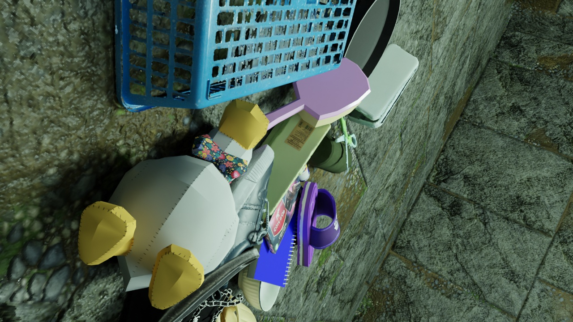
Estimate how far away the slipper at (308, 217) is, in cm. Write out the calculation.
Edge pixels: (307, 181), (307, 266)
Physical span parallel to the image plane ≈ 18.6 cm
Span in pixels = 266 - 181 = 85 px
Focal length ≈ 410 px
Depth = focal length · physical span / span in pixels = 410 · 18.6 / 85 = 89.7 cm
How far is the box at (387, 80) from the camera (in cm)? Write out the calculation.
Edge pixels: (405, 50), (361, 124)
Physical span parallel to the image plane ≈ 20.2 cm
Span in pixels = √((405 - 361)² + (124 - 50)²) = 86 px
Depth = focal length · physical span / span in pixels = 410 · 20.2 / 86 = 96.3 cm
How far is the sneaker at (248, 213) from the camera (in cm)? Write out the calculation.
Edge pixels: (267, 146), (218, 266)
Physical span parallel to the image plane ≈ 19.0 cm
Span in pixels = √((267 - 218)² + (266 - 146)²) = 130 px
Depth = focal length · physical span / span in pixels = 410 · 19.0 / 130 = 59.9 cm
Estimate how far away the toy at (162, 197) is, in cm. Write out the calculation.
Edge pixels: (87, 265), (263, 112)
Physical span parallel to the image plane ≈ 27.1 cm
Span in pixels = √((263 - 87)² + (265 - 112)²) = 233 px
Depth = focal length · physical span / span in pixels = 410 · 27.1 / 233 = 47.7 cm
